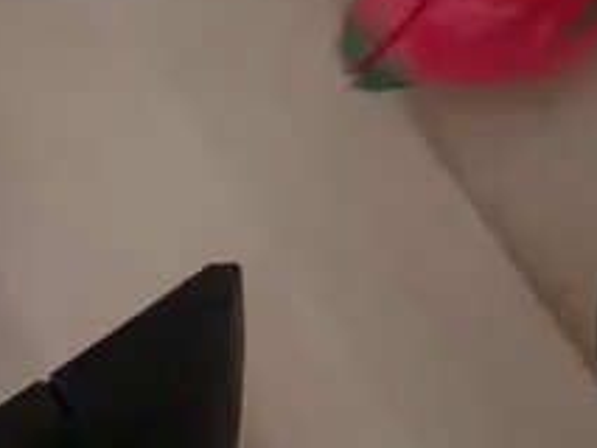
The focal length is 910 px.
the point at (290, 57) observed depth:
20.5 cm
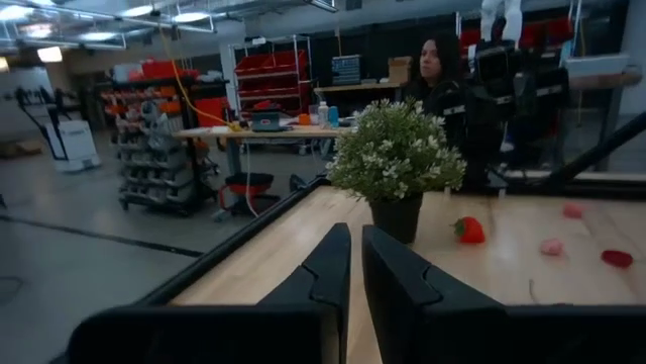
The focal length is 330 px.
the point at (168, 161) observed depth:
317.3 cm
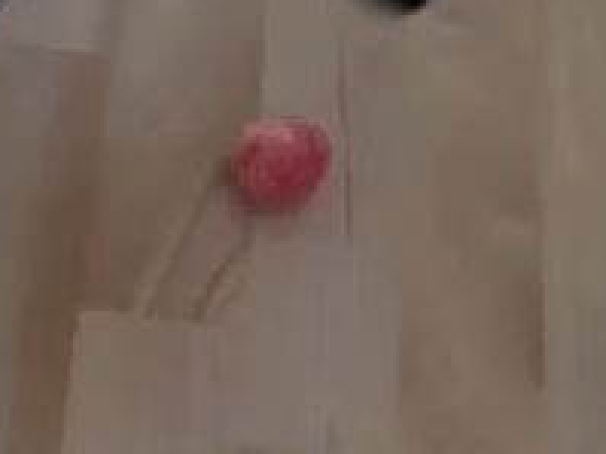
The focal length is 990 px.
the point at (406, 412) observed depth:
27.9 cm
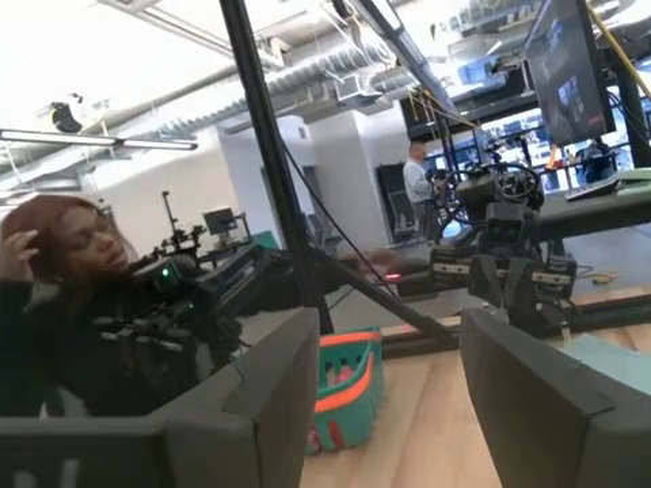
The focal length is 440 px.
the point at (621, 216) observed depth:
88.8 cm
